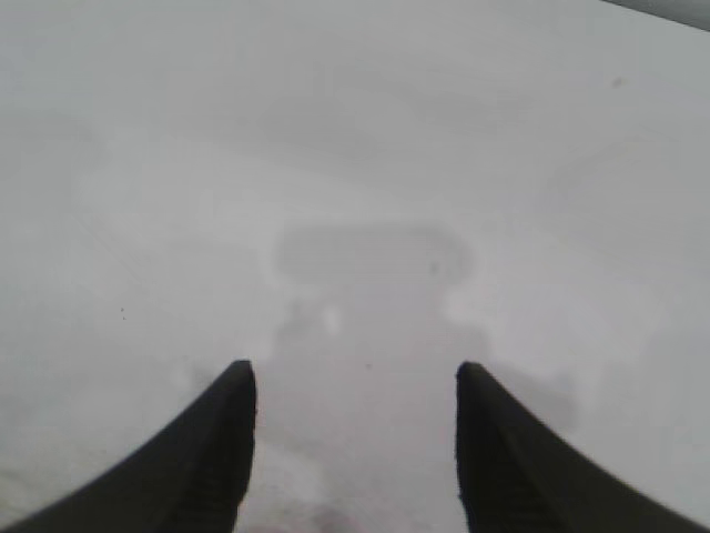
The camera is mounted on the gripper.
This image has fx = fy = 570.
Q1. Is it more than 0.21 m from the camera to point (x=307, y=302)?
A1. yes

